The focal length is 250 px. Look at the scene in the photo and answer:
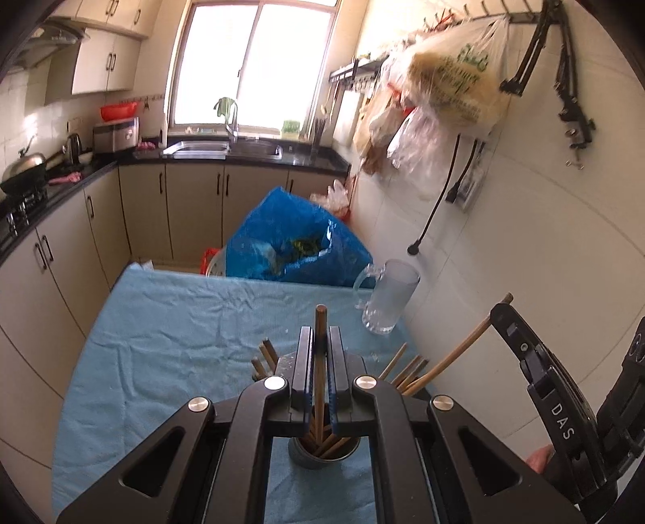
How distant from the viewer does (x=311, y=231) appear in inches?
32.95

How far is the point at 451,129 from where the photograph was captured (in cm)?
43.3

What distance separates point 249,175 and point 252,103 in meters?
0.780

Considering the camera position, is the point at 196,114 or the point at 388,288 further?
the point at 196,114

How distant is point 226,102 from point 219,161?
0.501 meters

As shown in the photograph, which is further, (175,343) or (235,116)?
(235,116)

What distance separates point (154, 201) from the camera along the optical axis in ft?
4.071

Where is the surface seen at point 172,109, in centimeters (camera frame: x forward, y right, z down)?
(138.6, -116.3, -126.7)

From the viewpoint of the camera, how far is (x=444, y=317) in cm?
58.0

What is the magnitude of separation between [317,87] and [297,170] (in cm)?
79.7

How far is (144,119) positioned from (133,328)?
184.0 centimetres

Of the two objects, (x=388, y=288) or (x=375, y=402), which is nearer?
(x=375, y=402)

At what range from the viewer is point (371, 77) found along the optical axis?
1.009 metres

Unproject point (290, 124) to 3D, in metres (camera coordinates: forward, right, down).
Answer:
(1.648, -0.223, -1.104)

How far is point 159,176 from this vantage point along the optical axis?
1.159m

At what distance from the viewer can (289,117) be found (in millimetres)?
1641

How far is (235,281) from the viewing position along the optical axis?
22.03 inches

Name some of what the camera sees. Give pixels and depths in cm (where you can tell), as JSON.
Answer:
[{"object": "glass mug", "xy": [387, 300]}, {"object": "brown chopstick", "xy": [320, 318], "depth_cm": 12.3}, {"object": "blue-clothed table", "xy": [161, 323], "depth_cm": 41.0}]
